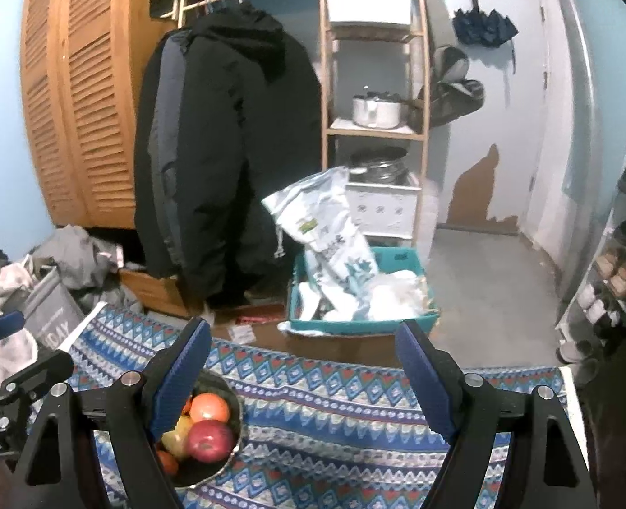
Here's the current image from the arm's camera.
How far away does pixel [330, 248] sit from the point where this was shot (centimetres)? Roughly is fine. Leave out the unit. 66
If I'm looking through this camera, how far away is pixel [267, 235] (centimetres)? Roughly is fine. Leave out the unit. 70
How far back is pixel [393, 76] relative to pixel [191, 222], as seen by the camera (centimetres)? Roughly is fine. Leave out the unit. 24
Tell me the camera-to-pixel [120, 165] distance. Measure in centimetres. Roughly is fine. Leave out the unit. 67
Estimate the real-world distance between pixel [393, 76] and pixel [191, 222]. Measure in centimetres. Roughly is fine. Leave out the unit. 84
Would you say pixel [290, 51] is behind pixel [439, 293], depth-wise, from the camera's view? no
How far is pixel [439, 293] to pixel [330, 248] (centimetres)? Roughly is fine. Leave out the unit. 75
